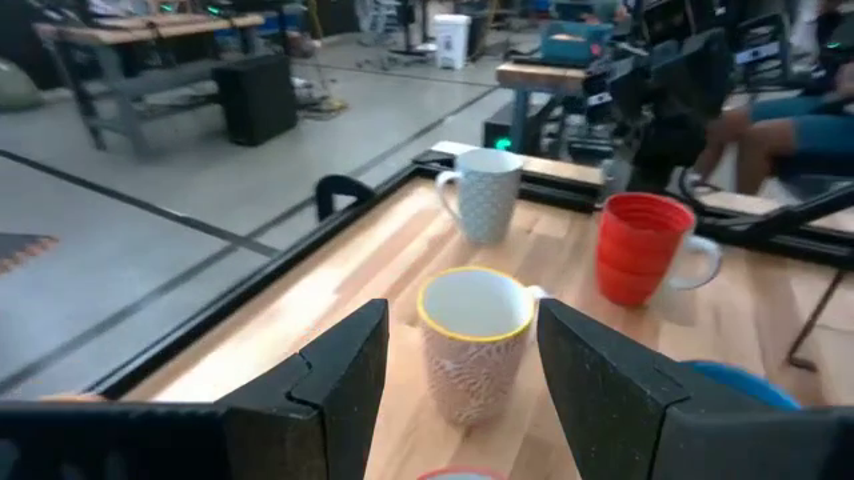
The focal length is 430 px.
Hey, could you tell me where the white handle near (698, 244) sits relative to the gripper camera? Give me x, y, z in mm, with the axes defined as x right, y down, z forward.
(262, 1, 419)
